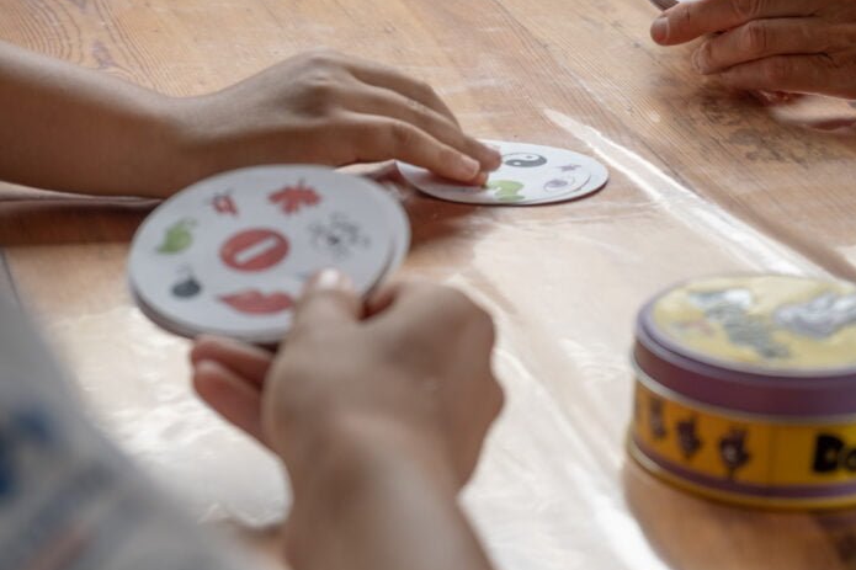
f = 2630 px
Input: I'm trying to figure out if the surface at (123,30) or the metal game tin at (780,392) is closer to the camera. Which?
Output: the metal game tin at (780,392)
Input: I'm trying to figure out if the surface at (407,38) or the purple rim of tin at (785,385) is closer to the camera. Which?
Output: the purple rim of tin at (785,385)
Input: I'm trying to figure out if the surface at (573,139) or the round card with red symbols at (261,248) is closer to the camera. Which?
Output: the round card with red symbols at (261,248)
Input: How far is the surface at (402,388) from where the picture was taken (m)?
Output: 0.768 m
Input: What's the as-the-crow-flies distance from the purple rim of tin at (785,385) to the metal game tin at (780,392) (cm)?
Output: 0.2 cm
